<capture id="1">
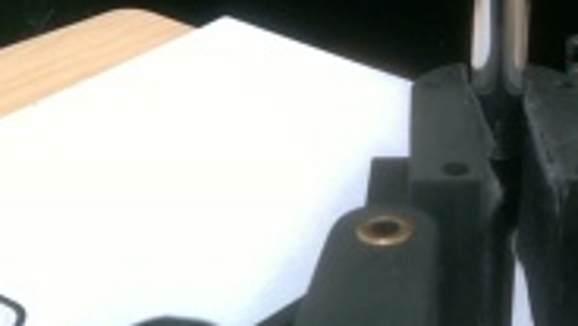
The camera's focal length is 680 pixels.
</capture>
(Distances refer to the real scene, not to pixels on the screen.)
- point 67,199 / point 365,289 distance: 34 cm.
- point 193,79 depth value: 51 cm.
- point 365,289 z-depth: 6 cm.
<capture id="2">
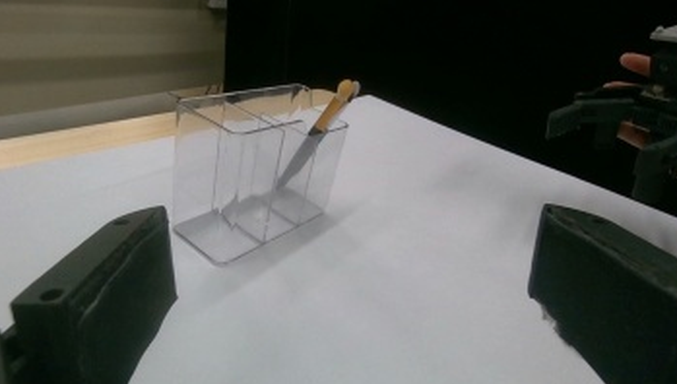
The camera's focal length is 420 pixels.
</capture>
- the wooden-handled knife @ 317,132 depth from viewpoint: 31 cm.
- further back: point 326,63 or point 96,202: Point 326,63.
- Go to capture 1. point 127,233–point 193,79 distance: 17 cm.
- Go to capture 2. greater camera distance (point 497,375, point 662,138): Point 662,138.
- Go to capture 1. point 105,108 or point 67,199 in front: Point 67,199.
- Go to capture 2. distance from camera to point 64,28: 128 cm.
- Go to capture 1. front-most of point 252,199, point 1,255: Point 1,255.
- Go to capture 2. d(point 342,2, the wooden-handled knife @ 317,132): 125 cm.
